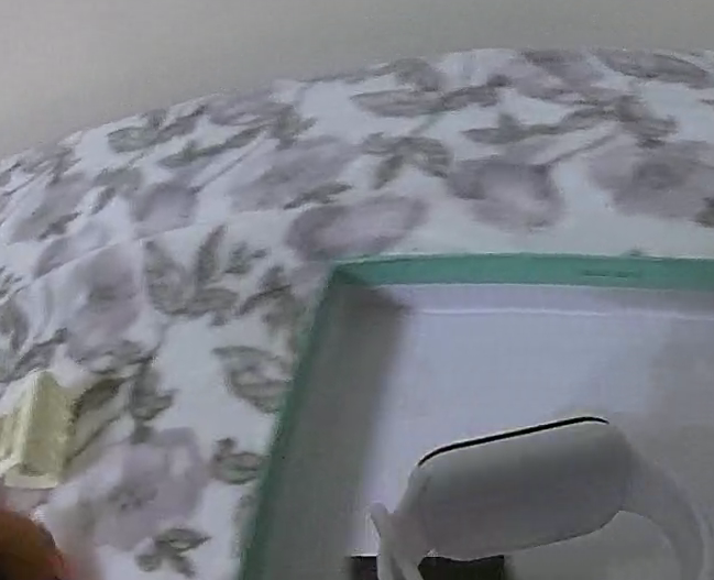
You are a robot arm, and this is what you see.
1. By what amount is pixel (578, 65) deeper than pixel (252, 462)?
106 millimeters.
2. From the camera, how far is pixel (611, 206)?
302 millimeters.
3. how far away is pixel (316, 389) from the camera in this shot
269 millimeters.
